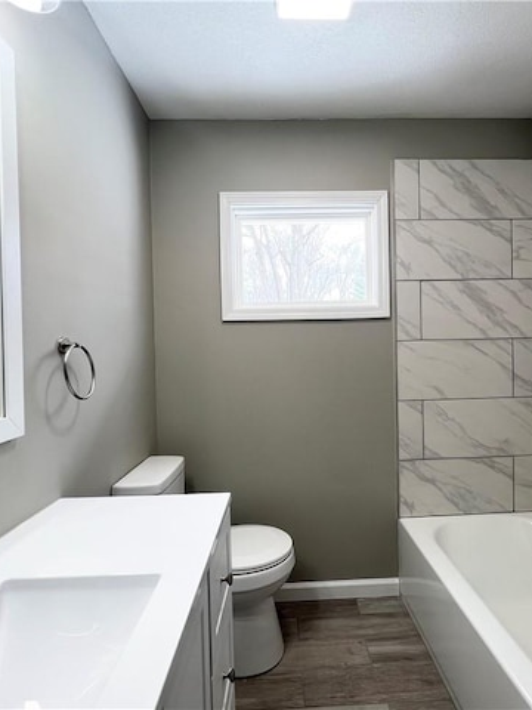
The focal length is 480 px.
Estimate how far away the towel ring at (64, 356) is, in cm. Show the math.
Endpoints: (66, 338), (82, 401)
Actual span ~ 19.9 cm
Span in pixels = sqrt((82 - 66)**2 + (401 - 338)**2) = 65 px
Depth = focal length * actual span / span in pixels = 480 * 19.9 / 65 = 147.0 cm
